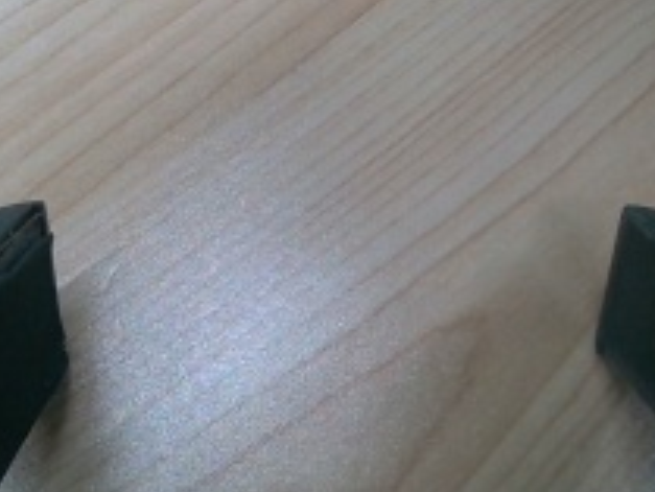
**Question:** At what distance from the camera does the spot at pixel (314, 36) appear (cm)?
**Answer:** 13

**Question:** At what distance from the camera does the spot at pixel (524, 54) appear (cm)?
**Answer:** 13

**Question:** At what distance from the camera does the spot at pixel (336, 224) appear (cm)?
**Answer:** 11

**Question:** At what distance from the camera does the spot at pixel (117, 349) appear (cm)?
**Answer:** 10

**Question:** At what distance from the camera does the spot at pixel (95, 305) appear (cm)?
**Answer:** 10

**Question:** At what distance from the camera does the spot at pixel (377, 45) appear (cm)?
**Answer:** 13

